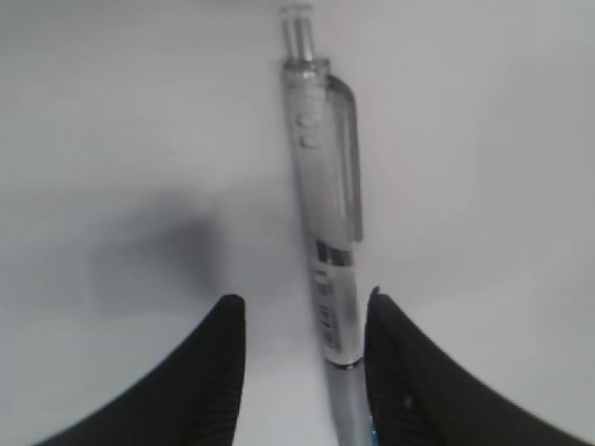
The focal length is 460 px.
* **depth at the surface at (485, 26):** 4.5 inches
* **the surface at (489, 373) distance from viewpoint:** 6.1 inches
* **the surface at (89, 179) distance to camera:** 4.4 inches
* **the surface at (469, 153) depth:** 4.9 inches
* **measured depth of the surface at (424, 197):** 5.0 inches
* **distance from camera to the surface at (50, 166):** 4.3 inches
